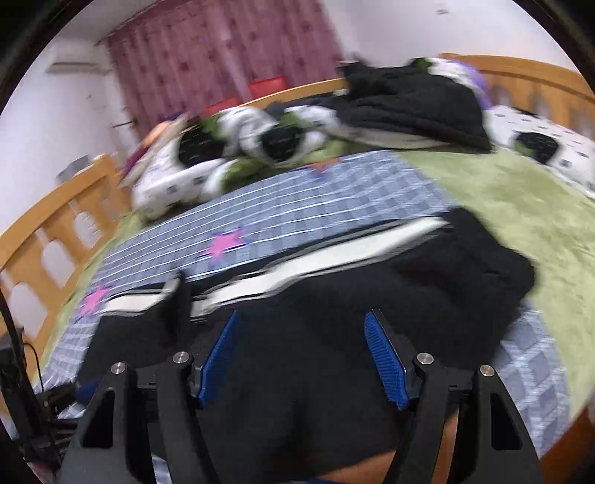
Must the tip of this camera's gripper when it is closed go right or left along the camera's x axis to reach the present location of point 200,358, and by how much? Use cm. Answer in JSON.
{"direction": "left", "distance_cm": 3.9}

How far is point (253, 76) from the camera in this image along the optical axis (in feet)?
5.63

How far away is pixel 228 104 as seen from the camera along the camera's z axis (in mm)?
1776

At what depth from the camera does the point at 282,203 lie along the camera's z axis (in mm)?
471

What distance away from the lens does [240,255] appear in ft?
1.23

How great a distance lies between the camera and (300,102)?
72.5 cm

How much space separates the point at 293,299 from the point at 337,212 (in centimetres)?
20.9

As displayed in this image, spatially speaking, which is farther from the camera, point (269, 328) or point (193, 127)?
point (193, 127)

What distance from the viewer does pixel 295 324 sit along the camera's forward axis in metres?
0.22

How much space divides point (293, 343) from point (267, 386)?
0.05 meters

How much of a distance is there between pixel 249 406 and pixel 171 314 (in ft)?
0.56

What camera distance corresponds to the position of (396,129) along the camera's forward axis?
1.766ft

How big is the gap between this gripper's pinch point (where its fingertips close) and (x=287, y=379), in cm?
9.8

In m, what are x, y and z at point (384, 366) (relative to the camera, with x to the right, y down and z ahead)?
(0.034, 0.047, 0.083)

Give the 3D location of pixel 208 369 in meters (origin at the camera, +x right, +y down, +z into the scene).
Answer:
(-0.034, 0.042, 0.070)

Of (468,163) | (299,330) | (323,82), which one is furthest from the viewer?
(323,82)

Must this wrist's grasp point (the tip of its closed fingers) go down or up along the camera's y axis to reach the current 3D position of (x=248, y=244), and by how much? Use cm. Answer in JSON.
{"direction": "up", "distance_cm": 5.3}

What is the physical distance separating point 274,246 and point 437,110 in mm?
572

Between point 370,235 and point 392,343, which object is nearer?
point 392,343

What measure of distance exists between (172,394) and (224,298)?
243 millimetres

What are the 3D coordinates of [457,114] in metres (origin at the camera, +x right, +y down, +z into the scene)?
(0.433, -0.385, 0.439)

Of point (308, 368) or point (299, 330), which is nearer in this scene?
point (308, 368)

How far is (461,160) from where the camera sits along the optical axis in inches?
17.89

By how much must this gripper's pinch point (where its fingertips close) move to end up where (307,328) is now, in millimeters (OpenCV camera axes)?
(4, 36, 87)

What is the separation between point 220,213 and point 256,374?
0.43 m

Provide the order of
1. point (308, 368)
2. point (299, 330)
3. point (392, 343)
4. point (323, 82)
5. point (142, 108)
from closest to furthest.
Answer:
point (392, 343) → point (308, 368) → point (299, 330) → point (323, 82) → point (142, 108)

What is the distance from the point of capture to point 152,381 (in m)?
0.06
